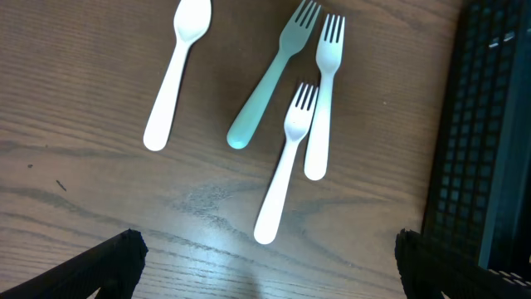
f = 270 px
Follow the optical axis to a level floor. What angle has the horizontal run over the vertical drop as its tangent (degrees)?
3°
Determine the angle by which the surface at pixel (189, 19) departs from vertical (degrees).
87°
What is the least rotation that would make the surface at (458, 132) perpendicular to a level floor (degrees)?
4°
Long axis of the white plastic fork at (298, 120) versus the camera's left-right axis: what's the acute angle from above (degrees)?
73°
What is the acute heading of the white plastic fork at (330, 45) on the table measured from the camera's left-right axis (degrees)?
82°
